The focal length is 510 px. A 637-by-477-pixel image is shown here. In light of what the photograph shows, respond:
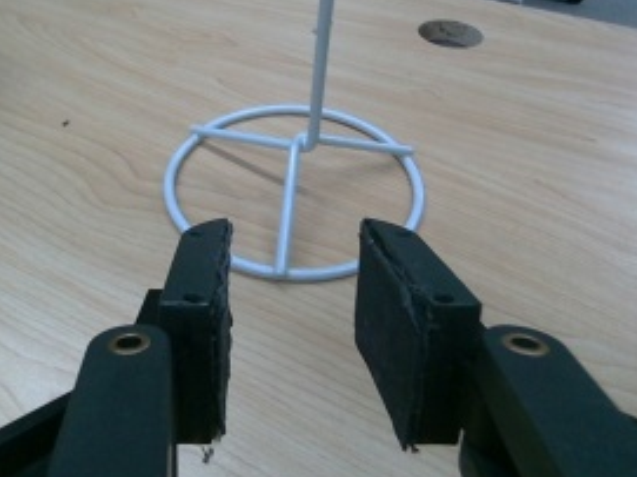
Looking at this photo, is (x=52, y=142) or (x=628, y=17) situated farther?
(x=628, y=17)

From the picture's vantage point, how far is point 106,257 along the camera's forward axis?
0.225 metres

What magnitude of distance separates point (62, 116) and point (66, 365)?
178 millimetres

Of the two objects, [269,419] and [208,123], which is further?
[208,123]

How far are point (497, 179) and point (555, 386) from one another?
23.5 centimetres

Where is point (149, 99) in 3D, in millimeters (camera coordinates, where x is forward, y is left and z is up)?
(315, 109, 89)

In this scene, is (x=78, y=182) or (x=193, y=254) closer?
(x=193, y=254)

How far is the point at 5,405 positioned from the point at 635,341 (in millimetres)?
245

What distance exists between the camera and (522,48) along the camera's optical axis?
0.395 metres

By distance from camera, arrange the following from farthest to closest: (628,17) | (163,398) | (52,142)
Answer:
(628,17) → (52,142) → (163,398)

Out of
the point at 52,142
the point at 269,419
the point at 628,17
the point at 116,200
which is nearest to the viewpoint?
the point at 269,419

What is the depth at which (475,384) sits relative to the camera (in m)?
0.075

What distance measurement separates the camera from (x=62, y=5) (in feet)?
1.322

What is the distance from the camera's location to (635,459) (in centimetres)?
5.5

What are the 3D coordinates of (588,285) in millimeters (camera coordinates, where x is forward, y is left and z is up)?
(240, -117, -20)

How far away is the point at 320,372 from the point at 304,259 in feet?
0.185

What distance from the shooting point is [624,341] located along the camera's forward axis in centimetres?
22.1

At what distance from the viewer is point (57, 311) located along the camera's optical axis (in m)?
0.202

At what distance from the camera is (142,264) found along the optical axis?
22.4cm

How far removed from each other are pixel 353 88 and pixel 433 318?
288mm

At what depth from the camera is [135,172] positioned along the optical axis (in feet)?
0.873

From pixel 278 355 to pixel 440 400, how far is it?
0.127 m

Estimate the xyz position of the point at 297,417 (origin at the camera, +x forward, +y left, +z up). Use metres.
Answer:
(0.184, 0.008, -0.064)
